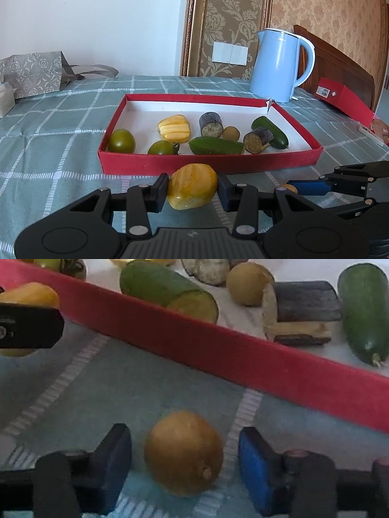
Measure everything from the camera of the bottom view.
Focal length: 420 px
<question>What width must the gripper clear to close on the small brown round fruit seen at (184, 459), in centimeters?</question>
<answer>2.7</answer>
